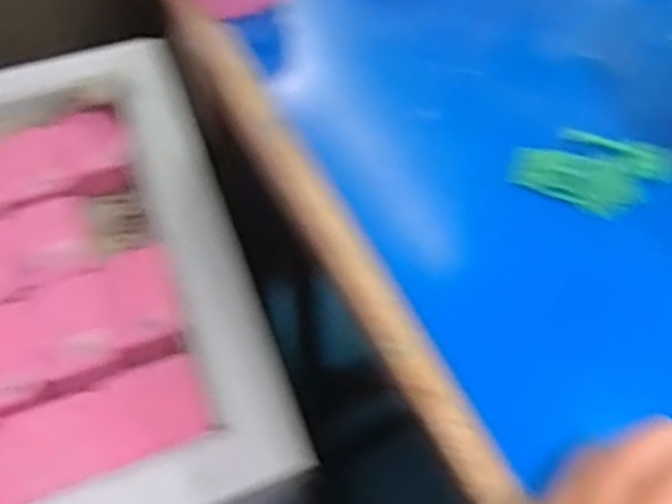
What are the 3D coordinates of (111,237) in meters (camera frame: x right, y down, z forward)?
(-0.160, -0.015, 0.627)

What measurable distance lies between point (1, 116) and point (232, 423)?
33.7cm

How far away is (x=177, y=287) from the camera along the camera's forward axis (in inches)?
22.44

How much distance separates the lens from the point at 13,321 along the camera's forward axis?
1.842 ft

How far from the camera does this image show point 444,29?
471 millimetres

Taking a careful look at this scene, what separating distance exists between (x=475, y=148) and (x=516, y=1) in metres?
0.140

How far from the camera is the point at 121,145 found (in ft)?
2.149

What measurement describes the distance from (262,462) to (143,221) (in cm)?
23.2

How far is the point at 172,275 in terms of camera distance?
0.575 metres

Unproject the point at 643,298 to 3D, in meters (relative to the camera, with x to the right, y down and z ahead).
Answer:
(0.133, 0.019, 0.352)

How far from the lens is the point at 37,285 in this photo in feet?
1.903

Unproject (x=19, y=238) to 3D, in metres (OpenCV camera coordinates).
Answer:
(-0.216, -0.014, 0.606)

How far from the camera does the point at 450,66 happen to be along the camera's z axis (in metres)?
0.443

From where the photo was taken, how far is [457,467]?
0.314 m

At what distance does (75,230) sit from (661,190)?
0.418 meters

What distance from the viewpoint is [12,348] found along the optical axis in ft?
1.804
